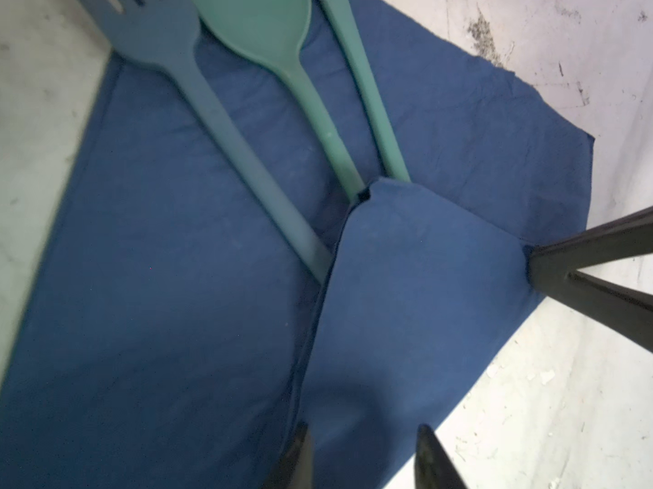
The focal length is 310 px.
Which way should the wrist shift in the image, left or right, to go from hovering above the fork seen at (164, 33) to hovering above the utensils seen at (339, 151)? Right.
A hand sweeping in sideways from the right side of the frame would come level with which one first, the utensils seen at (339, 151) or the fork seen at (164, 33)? The utensils.
